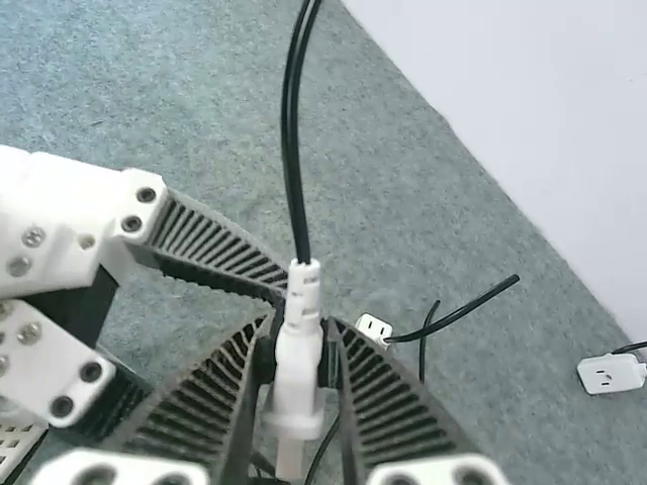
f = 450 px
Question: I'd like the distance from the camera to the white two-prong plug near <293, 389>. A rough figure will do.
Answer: Approximately 11 cm

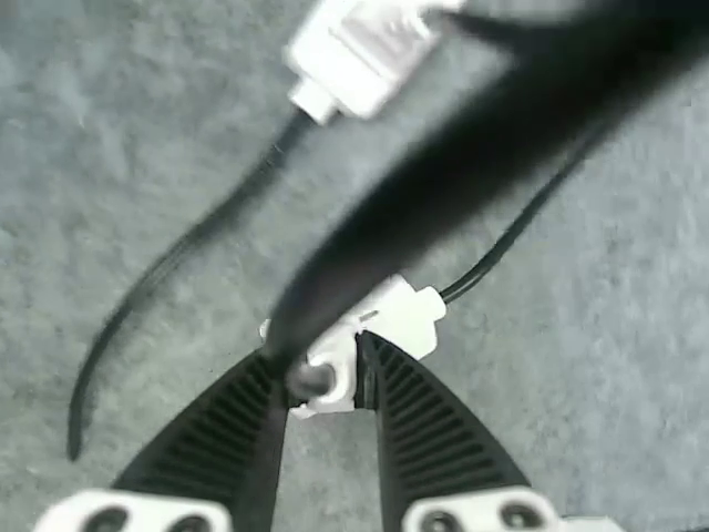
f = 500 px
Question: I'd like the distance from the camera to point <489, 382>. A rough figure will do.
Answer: Approximately 19 cm

